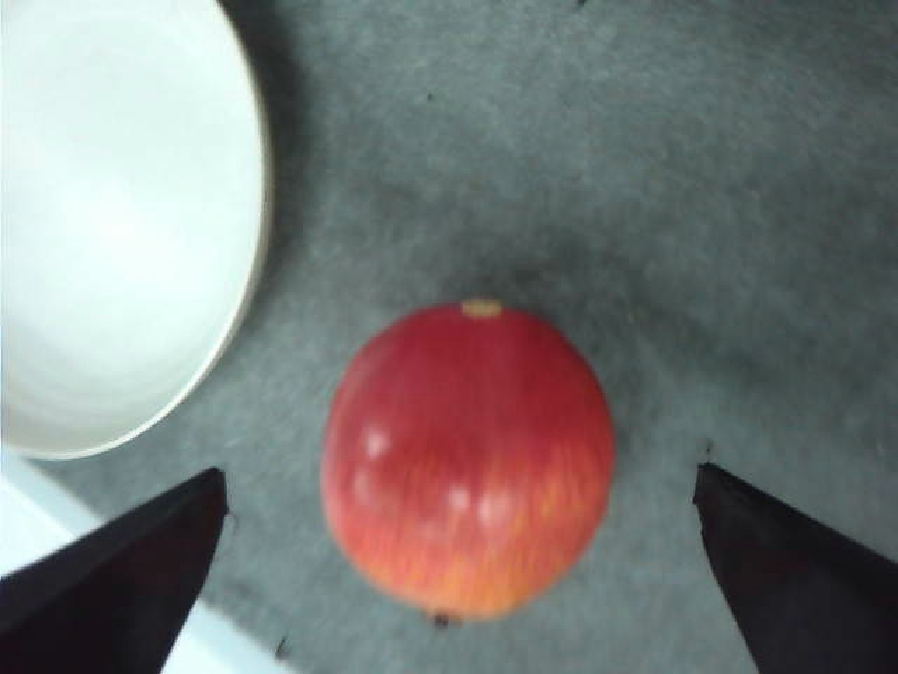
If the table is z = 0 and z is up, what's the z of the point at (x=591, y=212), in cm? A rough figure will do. It's 0 cm up.
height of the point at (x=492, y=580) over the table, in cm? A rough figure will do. It's 7 cm up.
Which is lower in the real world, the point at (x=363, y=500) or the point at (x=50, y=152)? The point at (x=50, y=152) is lower.
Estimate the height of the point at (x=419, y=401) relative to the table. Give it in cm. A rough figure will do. It's 7 cm up.
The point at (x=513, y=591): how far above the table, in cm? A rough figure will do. It's 6 cm up.
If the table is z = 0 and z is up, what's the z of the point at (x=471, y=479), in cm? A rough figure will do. Its height is 7 cm.
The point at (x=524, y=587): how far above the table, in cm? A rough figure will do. It's 6 cm up.
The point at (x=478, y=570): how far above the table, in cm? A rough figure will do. It's 7 cm up.
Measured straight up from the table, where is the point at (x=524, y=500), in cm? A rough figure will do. It's 7 cm up.
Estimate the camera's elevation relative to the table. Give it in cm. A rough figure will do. The camera is at 20 cm.
